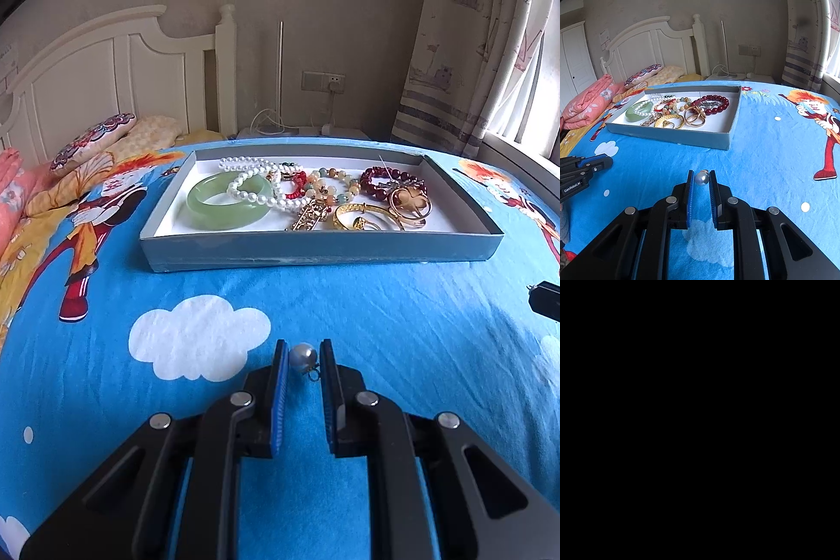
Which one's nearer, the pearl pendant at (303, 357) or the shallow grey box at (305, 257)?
the pearl pendant
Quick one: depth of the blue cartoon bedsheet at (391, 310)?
6.2 inches
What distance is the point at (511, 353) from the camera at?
5.0 inches
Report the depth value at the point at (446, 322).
5.9 inches
